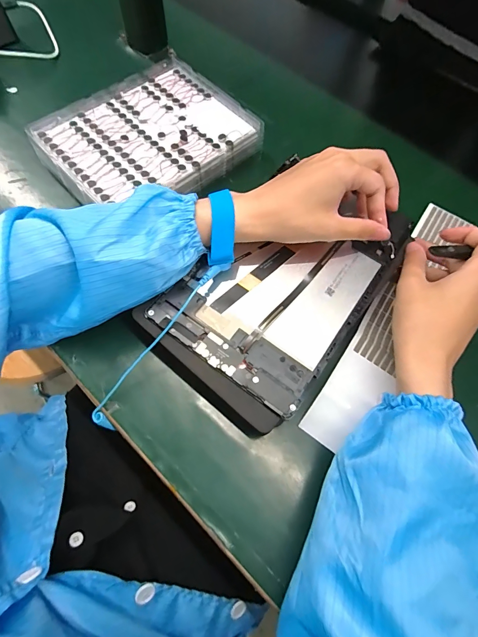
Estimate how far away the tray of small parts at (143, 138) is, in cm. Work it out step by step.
Opposite edges: (60, 182), (234, 99)
Real span ≈ 22.6 cm
Apparent span = √((234 − 60)² + (182 − 99)²) = 193 px
Focal length ≈ 340 px
Distance = focal length × real span / apparent span = 340 × 22.6 / 193 = 39.8 cm
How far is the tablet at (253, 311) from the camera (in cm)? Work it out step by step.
Opposite edges: (402, 215), (226, 416)
Real span ≈ 24.6 cm
Apparent span = √((402 − 226)² + (416 − 215)²) = 267 px
Distance = focal length × real span / apparent span = 340 × 24.6 / 267 = 31.3 cm
